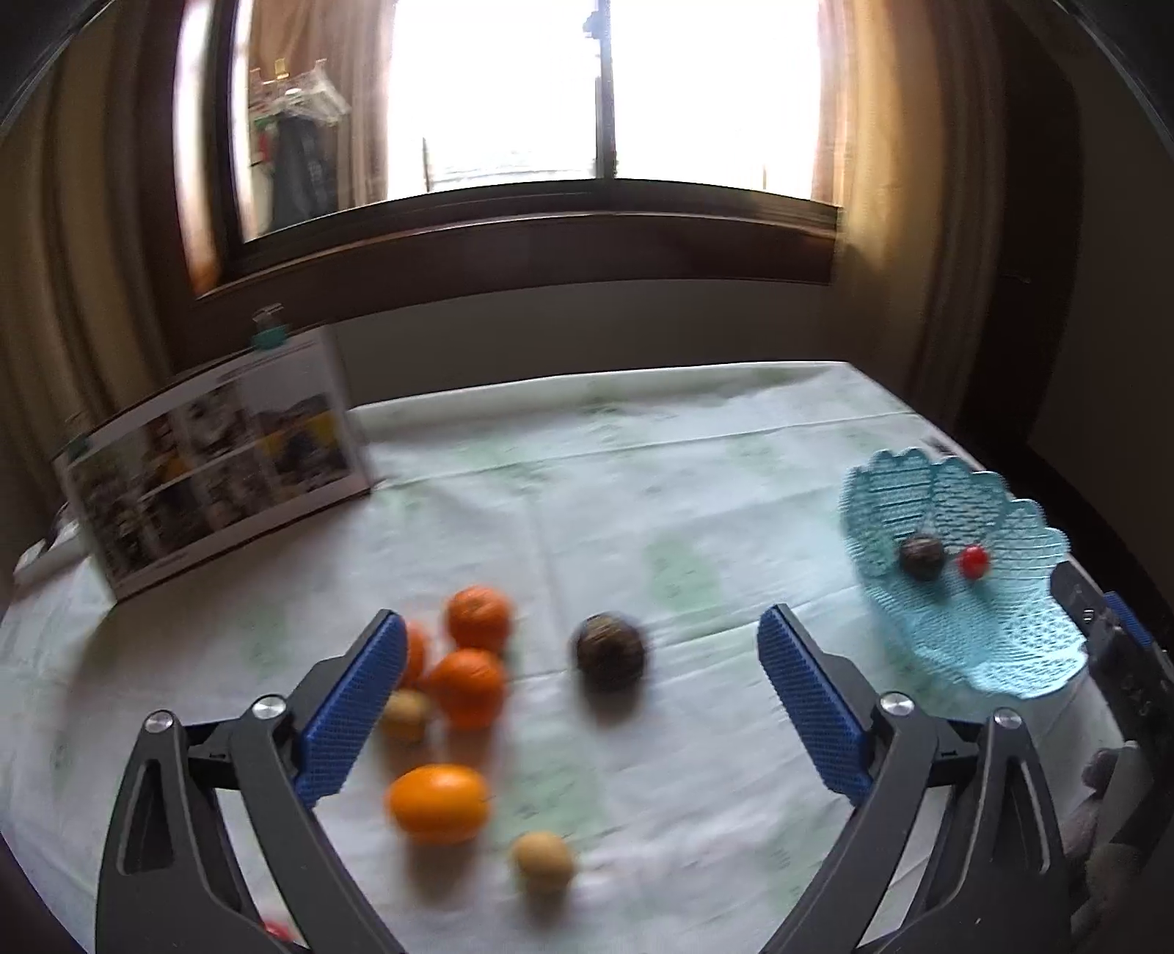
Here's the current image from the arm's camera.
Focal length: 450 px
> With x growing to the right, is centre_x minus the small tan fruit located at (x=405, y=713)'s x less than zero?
no
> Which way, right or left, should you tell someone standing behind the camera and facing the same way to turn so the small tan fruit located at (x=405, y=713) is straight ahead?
left
